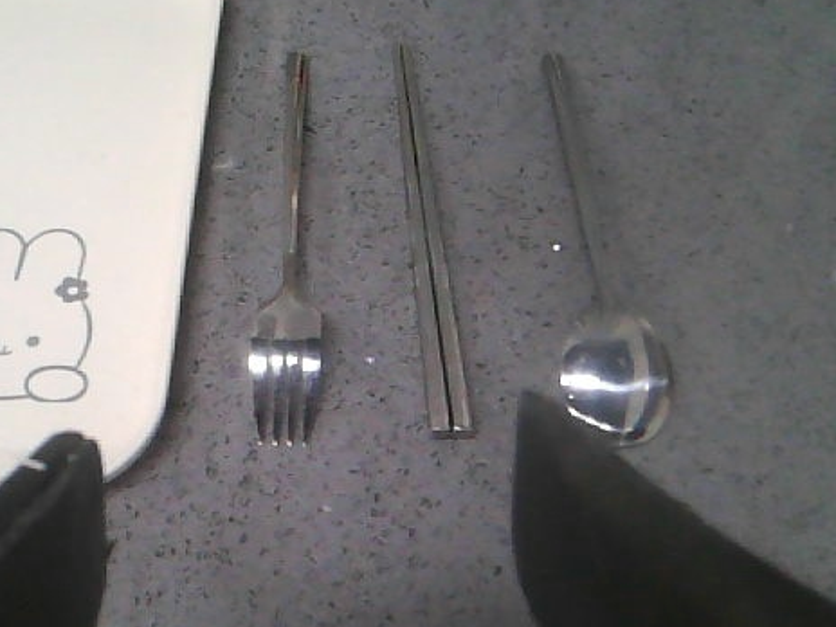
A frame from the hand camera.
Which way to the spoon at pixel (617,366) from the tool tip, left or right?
right
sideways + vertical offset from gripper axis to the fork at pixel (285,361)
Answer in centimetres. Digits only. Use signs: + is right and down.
-0.8, 7.3
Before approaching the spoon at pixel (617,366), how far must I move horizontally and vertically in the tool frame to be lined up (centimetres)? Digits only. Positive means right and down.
10.5, 7.4
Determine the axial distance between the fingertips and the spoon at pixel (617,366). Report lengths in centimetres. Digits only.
17.3
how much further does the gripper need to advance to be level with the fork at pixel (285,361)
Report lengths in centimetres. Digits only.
17.3
